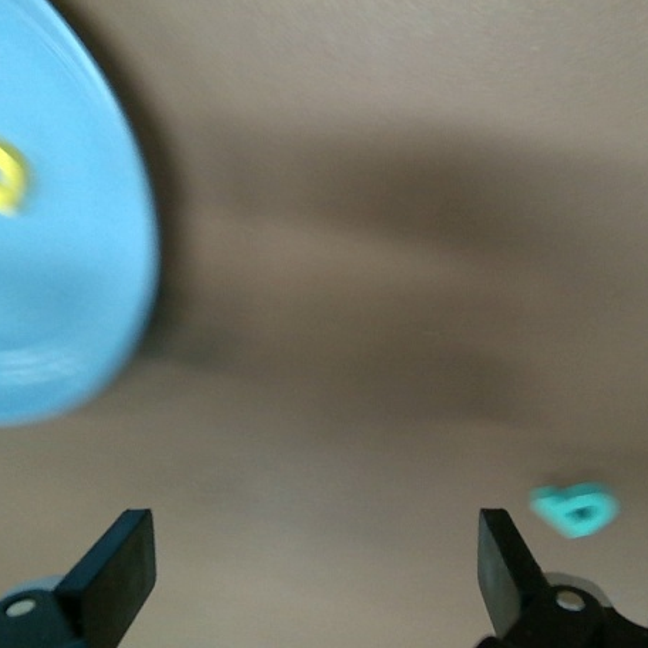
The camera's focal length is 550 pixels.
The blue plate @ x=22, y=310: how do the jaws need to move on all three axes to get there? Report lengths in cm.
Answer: left: 13.3 centimetres, then up: 5.7 centimetres, then forward: 7.7 centimetres
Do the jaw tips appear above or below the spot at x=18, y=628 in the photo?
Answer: above
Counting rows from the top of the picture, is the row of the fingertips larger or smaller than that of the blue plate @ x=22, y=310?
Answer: larger
